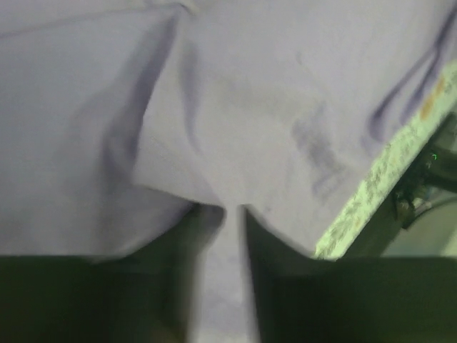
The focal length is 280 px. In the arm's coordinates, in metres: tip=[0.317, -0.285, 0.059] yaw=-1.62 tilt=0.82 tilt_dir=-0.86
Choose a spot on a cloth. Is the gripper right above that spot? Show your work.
Cloth: pixel (229, 103)
Spot straight below the gripper: (181, 184)
Gap right in the picture: about 0.037 m
Gap up in the picture: about 0.049 m
Picture right, in the arm's axes = (cos(yaw), sin(yaw)) = (cos(-1.62), sin(-1.62)) = (-0.049, -0.999)
Picture up, in the arm's axes = (-sin(yaw), cos(yaw)) = (0.999, -0.049)
Move = gap right * picture right + gap up * picture up = 0.037 * (-0.049, -0.999) + 0.049 * (0.999, -0.049) = (0.047, -0.039) m
New position = tip + move = (0.317, -0.285) + (0.047, -0.039) = (0.364, -0.324) m
Length of the move = sqrt(0.047^2 + (-0.039)^2) = 0.061 m
Lined up (within 0.02 m)? 0.061 >= 0.02, so no
